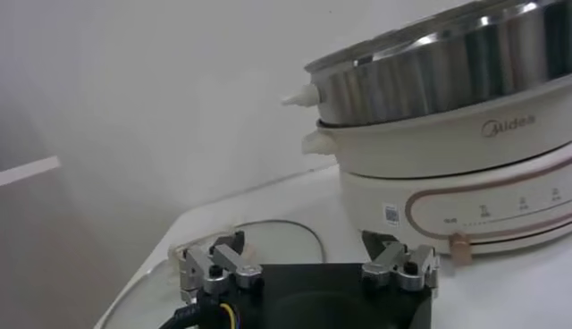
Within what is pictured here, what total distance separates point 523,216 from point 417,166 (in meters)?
0.092

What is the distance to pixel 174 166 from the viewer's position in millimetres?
717

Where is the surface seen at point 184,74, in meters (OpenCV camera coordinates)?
(-0.228, -0.212, 0.659)

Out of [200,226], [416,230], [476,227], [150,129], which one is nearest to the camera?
[476,227]

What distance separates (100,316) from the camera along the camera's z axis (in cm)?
83.7

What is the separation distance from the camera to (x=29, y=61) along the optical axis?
643 mm

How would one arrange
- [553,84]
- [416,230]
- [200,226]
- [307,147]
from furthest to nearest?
1. [200,226]
2. [307,147]
3. [416,230]
4. [553,84]

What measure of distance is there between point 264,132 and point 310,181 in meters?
0.160

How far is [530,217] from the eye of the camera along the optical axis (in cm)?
24.2

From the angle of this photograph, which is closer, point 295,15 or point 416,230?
point 416,230

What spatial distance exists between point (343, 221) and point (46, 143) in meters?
0.717

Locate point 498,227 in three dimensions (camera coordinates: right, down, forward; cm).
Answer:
(18.1, 4.9, 24.9)

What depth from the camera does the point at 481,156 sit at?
0.239 metres

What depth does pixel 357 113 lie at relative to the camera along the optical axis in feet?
0.931

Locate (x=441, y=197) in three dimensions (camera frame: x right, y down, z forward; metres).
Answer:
(0.137, 0.024, 0.259)

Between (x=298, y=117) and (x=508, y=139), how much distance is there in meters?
0.492

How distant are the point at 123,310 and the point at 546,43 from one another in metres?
0.519

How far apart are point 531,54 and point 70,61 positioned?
80.0 centimetres

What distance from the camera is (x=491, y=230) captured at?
0.823 feet

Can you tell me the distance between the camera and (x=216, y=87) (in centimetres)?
66.8

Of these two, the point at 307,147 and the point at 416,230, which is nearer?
the point at 416,230

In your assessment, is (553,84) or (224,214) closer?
(553,84)

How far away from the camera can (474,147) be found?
23.8cm
